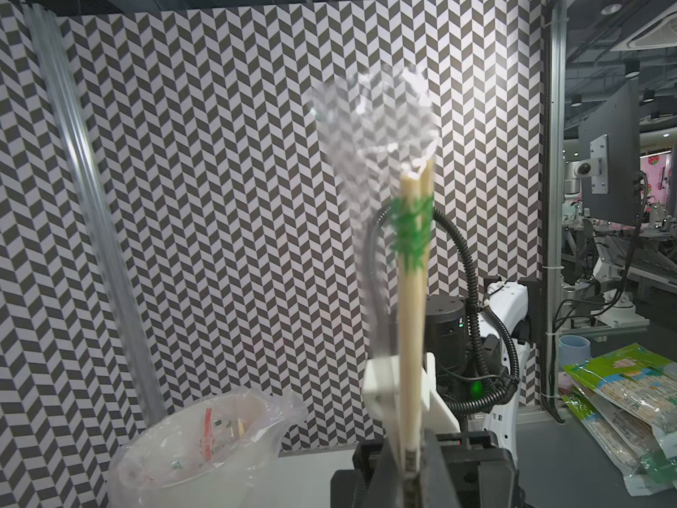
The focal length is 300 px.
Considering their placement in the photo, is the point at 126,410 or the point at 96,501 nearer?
the point at 96,501

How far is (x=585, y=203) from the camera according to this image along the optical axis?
0.68m

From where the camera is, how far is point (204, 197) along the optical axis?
706 mm

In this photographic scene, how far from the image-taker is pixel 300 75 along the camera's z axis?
2.129 feet

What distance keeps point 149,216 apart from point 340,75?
49.0 centimetres

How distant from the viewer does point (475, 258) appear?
2.167 ft

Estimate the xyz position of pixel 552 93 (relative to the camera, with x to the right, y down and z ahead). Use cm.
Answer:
(45.1, -31.9, 57.5)

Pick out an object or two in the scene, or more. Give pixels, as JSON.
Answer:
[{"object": "chopsticks", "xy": [411, 314]}]

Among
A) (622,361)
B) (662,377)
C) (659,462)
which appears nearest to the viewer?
(659,462)

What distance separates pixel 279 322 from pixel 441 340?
1.757ft

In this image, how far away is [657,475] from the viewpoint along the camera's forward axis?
0.43 m

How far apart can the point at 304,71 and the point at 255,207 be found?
0.918 ft

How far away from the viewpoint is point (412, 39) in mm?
614

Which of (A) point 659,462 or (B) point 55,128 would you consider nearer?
(A) point 659,462

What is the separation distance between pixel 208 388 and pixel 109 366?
0.19 metres

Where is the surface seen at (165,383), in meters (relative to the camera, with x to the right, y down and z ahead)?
(-0.394, 0.288, 0.781)

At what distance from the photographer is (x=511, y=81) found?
1.974ft

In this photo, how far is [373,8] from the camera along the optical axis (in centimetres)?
61.6
